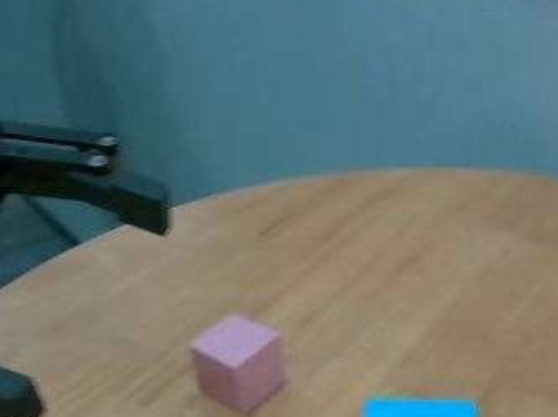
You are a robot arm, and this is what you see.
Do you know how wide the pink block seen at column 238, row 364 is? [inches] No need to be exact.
2 in

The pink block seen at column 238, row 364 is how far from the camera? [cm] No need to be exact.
30 cm

